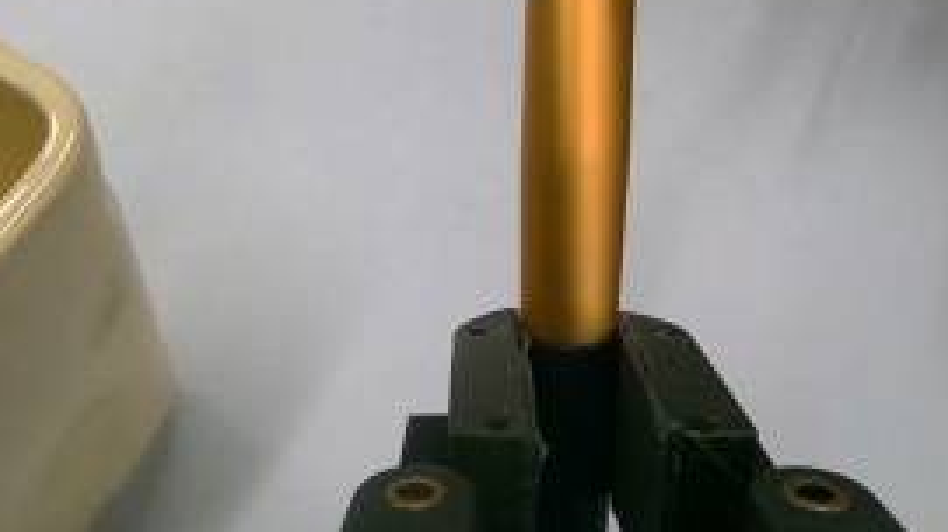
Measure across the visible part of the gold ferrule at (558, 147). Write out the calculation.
Real size ≈ 1.1 cm
Edge pixels: (521, 146), (626, 150)
Size in pixels = √((626 - 521)² + (150 - 146)²) = 105 px
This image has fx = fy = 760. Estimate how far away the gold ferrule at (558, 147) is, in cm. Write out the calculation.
Depth = focal length · real size / size in pixels = 760 · 1.1 / 105 = 8.0 cm
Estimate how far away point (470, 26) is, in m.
0.306
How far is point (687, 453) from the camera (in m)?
0.073
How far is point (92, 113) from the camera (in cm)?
25.2
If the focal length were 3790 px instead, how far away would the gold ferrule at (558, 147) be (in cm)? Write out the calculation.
Depth = focal length · real size / size in pixels = 3790 · 1.1 / 105 = 39.7 cm
